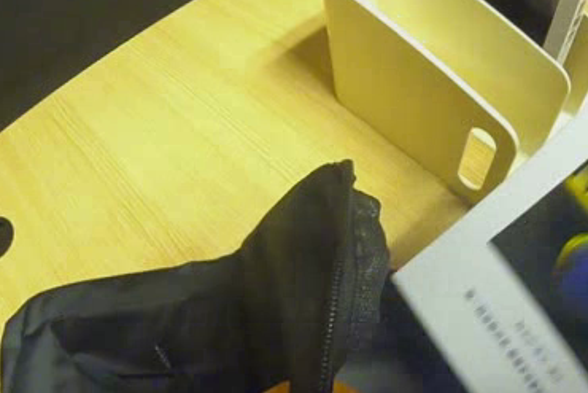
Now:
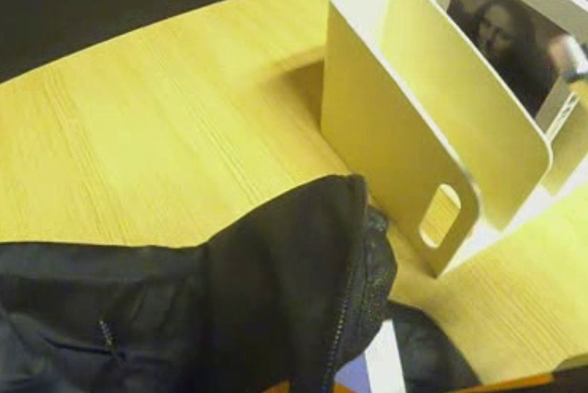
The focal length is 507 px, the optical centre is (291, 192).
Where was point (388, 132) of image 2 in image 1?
[406, 89]
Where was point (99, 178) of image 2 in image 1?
[138, 194]
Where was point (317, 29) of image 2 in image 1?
[308, 1]
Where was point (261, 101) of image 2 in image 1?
[272, 82]
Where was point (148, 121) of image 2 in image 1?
[169, 127]
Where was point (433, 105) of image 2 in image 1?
[443, 56]
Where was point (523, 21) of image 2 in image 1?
out of view
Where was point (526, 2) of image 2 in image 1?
out of view
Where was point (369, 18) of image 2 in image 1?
out of view
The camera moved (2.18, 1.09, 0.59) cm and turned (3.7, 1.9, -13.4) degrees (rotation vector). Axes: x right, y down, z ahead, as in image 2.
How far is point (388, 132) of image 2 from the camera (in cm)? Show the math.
Match in image 1: (406, 89)
Lens distortion: too large to triangulate
Estimated depth ~ 40.2 cm
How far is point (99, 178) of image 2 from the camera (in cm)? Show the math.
Match in image 1: (138, 194)
Lens distortion: too large to triangulate
Estimated depth ~ 48.2 cm
